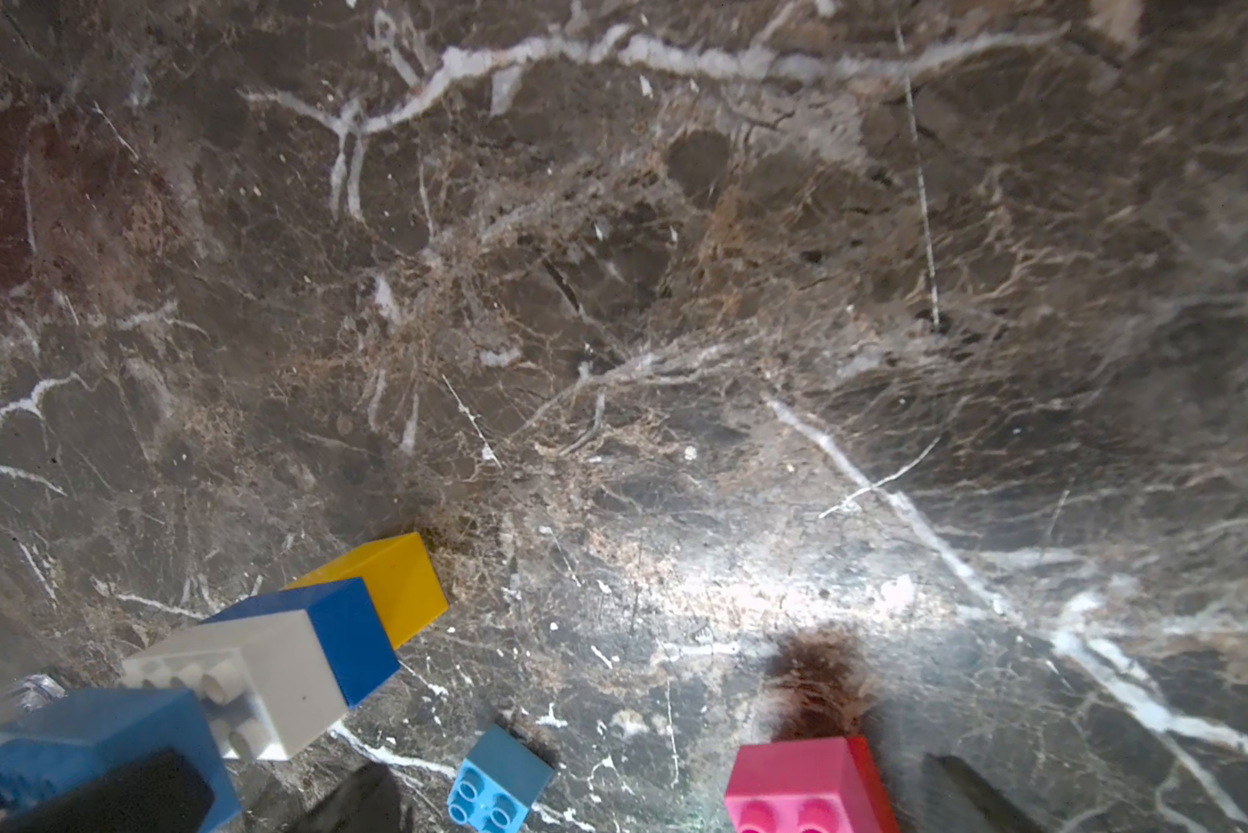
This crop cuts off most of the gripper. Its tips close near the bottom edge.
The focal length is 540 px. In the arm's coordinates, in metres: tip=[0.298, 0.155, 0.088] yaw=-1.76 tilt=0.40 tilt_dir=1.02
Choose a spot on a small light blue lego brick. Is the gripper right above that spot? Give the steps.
Small light blue lego brick: at (503, 777)
Spot straight below the gripper: (758, 577)
Error right in the image ≈ -0.093 m
Error up in the image ≈ -0.094 m
Image right, in the arm's axes = (cos(yaw), sin(yaw)) = (cos(-1.76), sin(-1.76)) = (-0.188, -0.982)
Image up, in the arm's axes = (-sin(yaw), cos(yaw)) = (0.982, -0.188)
Move = error right × image right + error up × image up = -0.093 × (-0.188, -0.982) + (-0.094) × (0.982, -0.188) = (-0.075, 0.109) m
Goal = tip + move = (0.298, 0.155) + (-0.075, 0.109) = (0.223, 0.264) m
Length of the move = √((-0.075)² + 0.109²) = 0.132 m
Lined up (within 0.02 m)? 0.132 ≥ 0.02, so no
